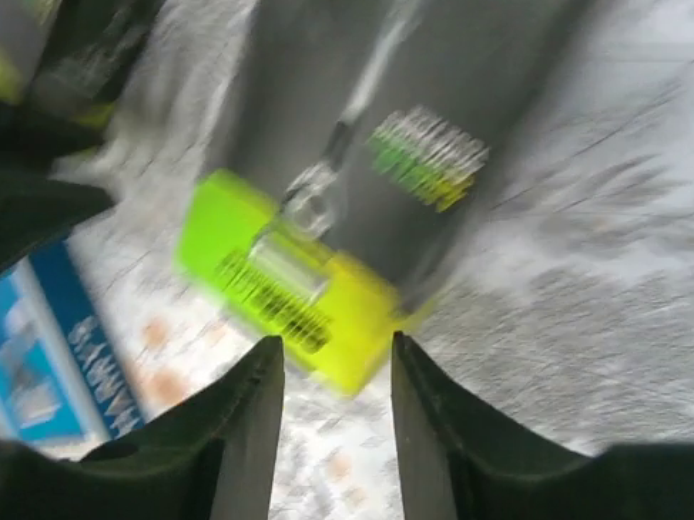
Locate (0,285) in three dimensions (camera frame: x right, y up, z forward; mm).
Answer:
(-209, -15, 333)

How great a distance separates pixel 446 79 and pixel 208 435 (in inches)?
5.01

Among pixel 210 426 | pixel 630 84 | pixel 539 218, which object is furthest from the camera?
pixel 539 218

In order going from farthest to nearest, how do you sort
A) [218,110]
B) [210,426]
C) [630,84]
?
[218,110] > [630,84] > [210,426]

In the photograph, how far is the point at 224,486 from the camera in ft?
0.251

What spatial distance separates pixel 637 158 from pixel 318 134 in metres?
0.112

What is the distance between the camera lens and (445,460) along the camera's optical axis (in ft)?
0.237

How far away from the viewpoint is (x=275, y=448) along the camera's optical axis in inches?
5.16

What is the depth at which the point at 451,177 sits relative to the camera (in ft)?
0.574

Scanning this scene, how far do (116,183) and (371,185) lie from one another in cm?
18.9

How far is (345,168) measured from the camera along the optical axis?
0.191 meters

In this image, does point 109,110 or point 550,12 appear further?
point 109,110

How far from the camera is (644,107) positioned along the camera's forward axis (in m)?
0.192

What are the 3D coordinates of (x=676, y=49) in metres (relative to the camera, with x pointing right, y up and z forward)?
(0.108, 0.069, 0.184)

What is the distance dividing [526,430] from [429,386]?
0.022m

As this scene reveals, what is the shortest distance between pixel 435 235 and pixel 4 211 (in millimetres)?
145

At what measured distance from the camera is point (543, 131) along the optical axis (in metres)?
0.209

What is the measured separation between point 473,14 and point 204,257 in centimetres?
13.6

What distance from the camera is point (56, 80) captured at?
257mm

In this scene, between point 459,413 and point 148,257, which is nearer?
point 459,413

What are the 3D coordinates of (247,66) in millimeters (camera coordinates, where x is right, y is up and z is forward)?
(-35, 68, 197)

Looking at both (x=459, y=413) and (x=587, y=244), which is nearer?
(x=459, y=413)

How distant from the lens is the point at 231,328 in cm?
30.6
